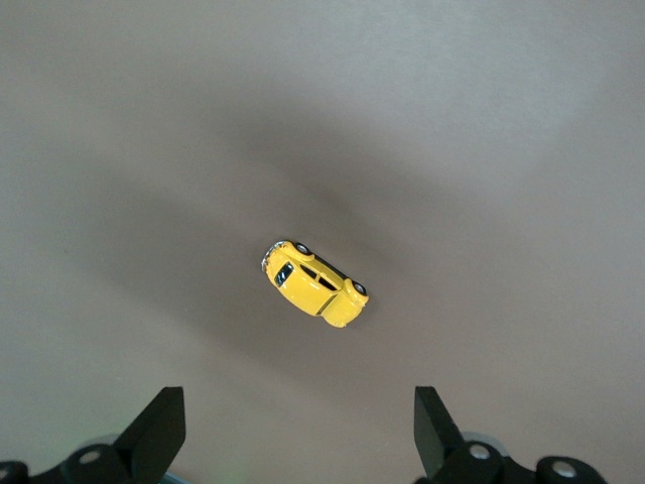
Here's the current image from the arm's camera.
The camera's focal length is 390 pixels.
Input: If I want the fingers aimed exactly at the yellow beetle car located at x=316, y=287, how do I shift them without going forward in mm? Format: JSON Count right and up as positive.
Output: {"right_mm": 2, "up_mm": 7}
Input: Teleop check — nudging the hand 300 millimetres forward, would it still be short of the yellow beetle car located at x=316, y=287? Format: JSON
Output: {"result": false}
